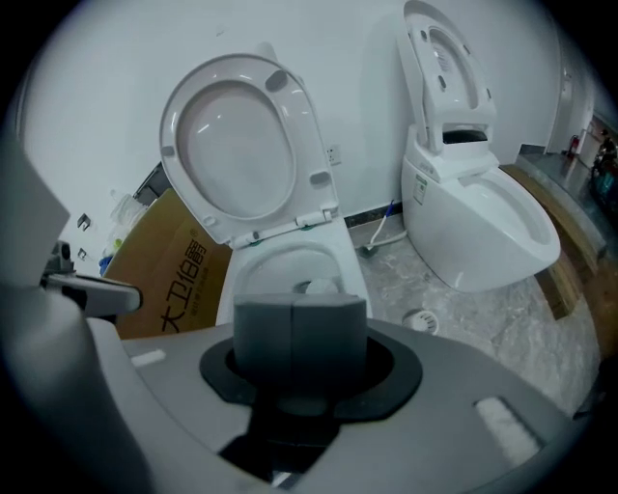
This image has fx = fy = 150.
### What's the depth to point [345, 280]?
That's 271 mm.

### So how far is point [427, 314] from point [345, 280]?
Just about 418 mm.

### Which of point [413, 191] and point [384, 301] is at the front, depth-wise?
It looks like point [413, 191] is nearer.

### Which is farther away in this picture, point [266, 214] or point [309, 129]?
I'd go with point [266, 214].

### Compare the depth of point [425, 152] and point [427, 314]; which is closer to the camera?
Looks like point [425, 152].

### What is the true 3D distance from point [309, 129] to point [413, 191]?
Roughly 460 mm in a straight line.

